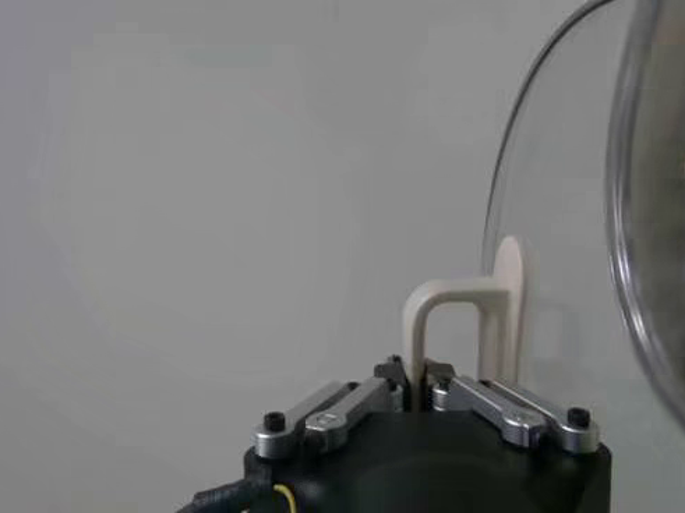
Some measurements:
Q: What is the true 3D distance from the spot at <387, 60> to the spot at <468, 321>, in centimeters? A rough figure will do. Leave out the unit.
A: 32
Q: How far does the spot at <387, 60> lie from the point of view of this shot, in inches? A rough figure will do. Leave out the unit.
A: 21
